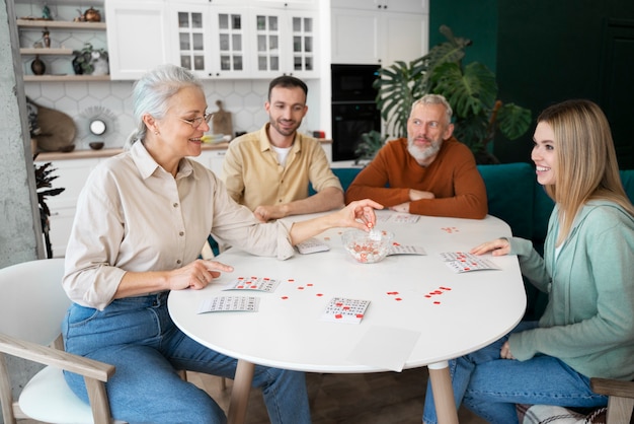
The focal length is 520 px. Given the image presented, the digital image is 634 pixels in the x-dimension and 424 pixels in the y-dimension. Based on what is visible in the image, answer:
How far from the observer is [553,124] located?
1496mm

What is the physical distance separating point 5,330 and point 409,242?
4.44 feet

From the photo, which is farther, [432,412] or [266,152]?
[266,152]

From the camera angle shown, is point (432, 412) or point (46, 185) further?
point (46, 185)

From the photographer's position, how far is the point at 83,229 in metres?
1.46

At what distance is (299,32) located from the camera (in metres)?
5.50

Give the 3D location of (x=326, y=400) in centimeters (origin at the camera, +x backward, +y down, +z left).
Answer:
(-234, 85, -4)

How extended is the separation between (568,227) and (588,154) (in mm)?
212

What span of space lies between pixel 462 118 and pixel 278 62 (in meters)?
2.34

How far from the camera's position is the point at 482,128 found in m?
3.92

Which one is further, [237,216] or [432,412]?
[237,216]

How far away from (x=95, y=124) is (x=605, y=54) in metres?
5.26

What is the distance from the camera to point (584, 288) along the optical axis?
143 centimetres

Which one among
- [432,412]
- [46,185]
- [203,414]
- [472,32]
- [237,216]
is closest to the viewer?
[203,414]

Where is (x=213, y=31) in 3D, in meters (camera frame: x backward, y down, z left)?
(-5.15, -1.79, 1.03)

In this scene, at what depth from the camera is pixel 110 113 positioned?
525 centimetres

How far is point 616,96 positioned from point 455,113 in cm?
280

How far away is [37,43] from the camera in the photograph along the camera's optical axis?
15.6 feet

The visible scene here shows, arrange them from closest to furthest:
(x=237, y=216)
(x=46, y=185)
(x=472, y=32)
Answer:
(x=237, y=216) → (x=46, y=185) → (x=472, y=32)

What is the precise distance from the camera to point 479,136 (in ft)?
12.9

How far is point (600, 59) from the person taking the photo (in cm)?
541

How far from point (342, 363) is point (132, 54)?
4576mm

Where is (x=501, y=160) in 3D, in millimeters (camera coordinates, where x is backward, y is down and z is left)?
(-5062, -499, -1805)
